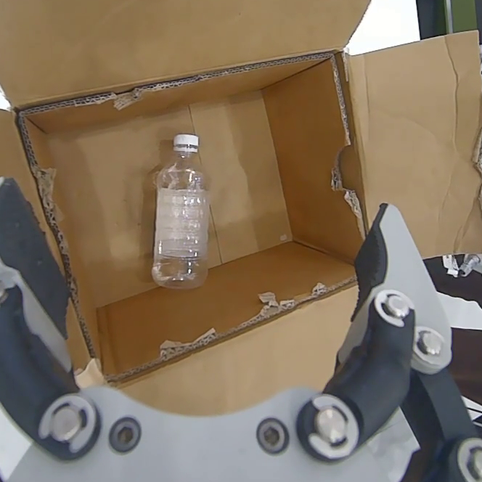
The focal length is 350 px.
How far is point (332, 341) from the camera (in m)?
0.34
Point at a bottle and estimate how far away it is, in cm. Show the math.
Position in the image: (181, 218)
Edge pixels: (178, 288), (186, 133)
Size in pixels = √((186 - 178)² + (288 - 133)²) = 155 px
Physical size ≈ 17.7 cm
Distance from the camera = focal length × physical size / size in pixels = 350 × 17.7 / 155 = 40.0 cm
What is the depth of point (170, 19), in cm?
23.5
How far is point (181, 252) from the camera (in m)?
0.39
